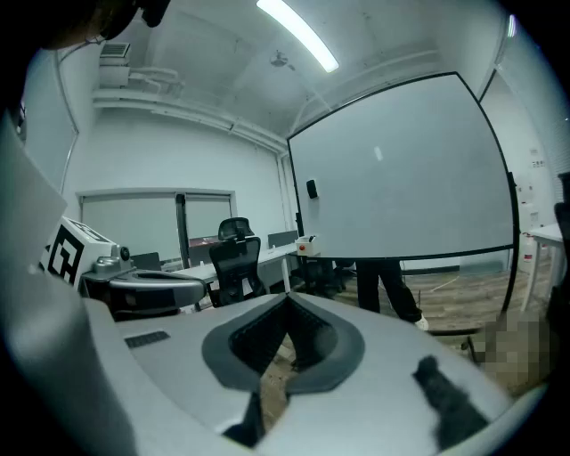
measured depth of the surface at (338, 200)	71.5 cm
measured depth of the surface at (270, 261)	159.3 cm
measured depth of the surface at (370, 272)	112.1 cm
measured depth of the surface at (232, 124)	177.7 cm
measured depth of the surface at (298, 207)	91.1 cm
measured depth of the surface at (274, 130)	263.6 cm
